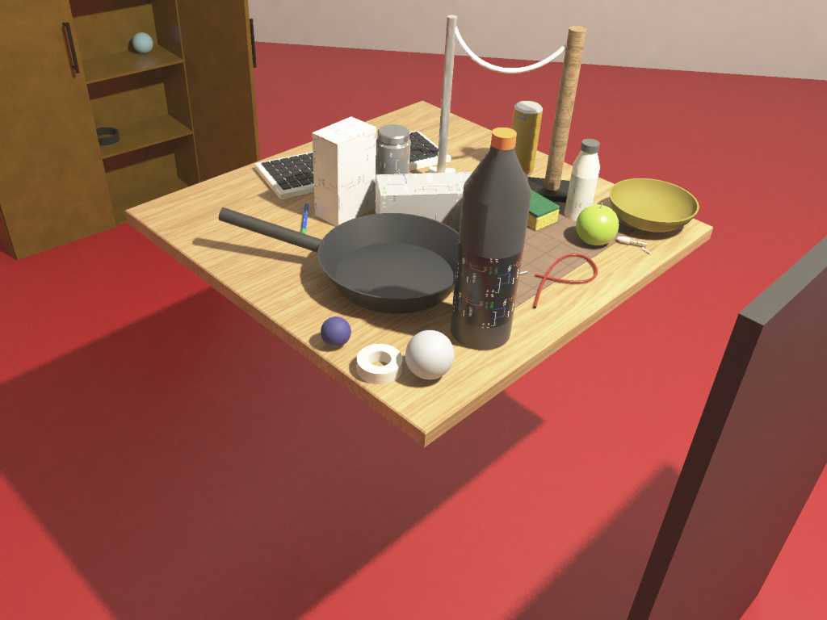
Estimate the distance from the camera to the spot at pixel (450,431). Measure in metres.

2.09

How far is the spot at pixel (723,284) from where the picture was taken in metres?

2.69

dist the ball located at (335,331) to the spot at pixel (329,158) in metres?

0.35

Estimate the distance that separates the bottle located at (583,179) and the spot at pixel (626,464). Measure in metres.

0.92

